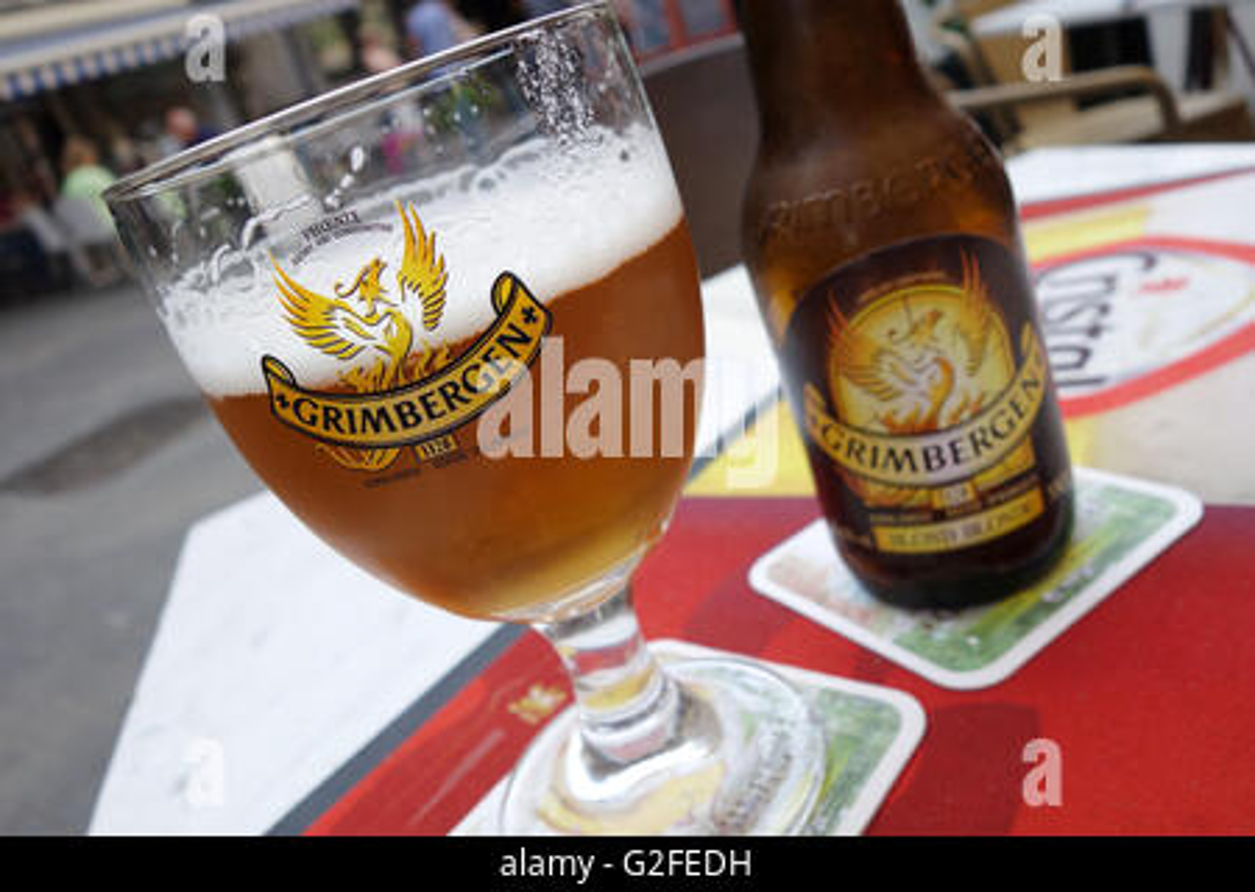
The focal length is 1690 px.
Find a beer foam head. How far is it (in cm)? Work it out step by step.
Location: (469, 241)
Edges: (168, 324), (670, 179)
Size in the image = sqrt((670 - 168)^2 + (324 - 179)^2) = 523 px
Physical size: about 9.2 cm
Depth = focal length * physical size / size in the image = 1690 * 9.2 / 523 = 29.7 cm
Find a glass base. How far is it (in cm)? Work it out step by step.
Location: (690, 770)
Edges: (503, 806), (818, 734)
Size in the image = sqrt((818 - 503)^2 + (806 - 734)^2) = 323 px
Physical size: about 6.7 cm
Depth = focal length * physical size / size in the image = 1690 * 6.7 / 323 = 35.1 cm
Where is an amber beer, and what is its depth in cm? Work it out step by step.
Location: (506, 497)
Edges: (338, 547), (701, 352)
Size in the image = sqrt((701 - 338)^2 + (547 - 352)^2) = 412 px
Physical size: about 7.6 cm
Depth = focal length * physical size / size in the image = 1690 * 7.6 / 412 = 31.2 cm
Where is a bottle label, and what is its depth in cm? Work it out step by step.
Location: (924, 394)
Edges: (913, 241), (938, 550)
Size in the image = sqrt((938 - 913)^2 + (550 - 241)^2) = 310 px
Physical size: about 6.4 cm
Depth = focal length * physical size / size in the image = 1690 * 6.4 / 310 = 34.9 cm
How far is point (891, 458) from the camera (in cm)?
35.3
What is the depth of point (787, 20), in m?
0.361
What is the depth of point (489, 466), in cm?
30.0
